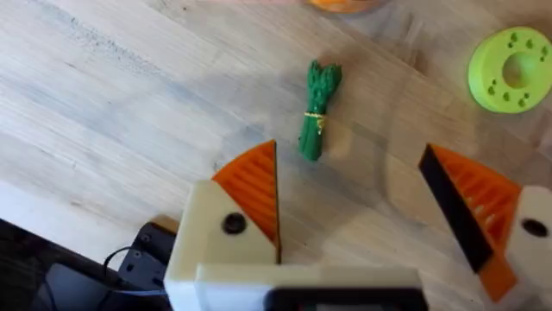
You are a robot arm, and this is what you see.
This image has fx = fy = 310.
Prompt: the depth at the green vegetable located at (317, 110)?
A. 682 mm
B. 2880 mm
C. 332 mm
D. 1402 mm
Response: C. 332 mm

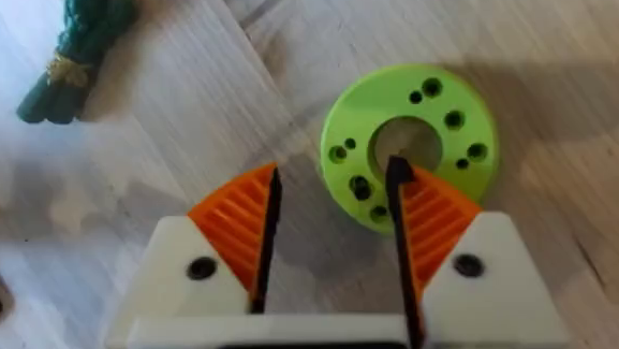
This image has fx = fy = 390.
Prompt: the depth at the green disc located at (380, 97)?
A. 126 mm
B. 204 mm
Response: B. 204 mm

